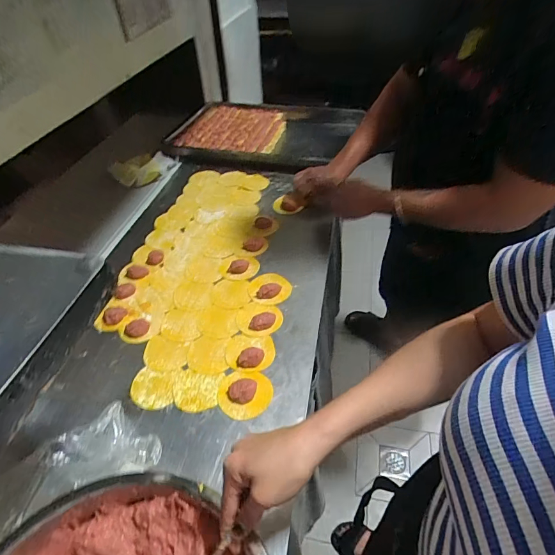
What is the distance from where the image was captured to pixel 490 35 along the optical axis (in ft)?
1.857

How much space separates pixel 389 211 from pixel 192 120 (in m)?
0.763

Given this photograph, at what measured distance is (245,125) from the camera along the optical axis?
4.032 feet

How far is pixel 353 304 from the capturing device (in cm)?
176.7

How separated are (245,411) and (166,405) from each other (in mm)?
122

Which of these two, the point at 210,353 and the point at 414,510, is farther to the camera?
the point at 414,510

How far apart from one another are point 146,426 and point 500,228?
2.124 ft

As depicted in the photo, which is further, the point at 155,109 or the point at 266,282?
the point at 155,109

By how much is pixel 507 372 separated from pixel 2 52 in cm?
108.1

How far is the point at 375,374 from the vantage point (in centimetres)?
37.3

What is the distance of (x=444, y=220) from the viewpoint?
0.676m

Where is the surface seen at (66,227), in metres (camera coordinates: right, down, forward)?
(-0.545, -0.130, 0.975)

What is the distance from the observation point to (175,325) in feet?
2.218

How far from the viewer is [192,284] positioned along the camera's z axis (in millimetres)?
747

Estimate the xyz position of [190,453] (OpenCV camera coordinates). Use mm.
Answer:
(-119, 240, 516)

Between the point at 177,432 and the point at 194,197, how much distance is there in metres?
0.601

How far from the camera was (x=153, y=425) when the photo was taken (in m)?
0.536

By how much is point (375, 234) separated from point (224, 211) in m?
0.872

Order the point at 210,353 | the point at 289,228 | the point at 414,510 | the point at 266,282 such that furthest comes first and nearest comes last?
the point at 414,510 → the point at 289,228 → the point at 266,282 → the point at 210,353

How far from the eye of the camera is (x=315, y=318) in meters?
0.676

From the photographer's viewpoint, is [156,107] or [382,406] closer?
[382,406]

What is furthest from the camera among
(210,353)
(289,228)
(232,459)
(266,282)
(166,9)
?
(166,9)

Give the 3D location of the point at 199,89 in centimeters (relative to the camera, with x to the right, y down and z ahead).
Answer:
(-28.4, -68.3, 136.9)
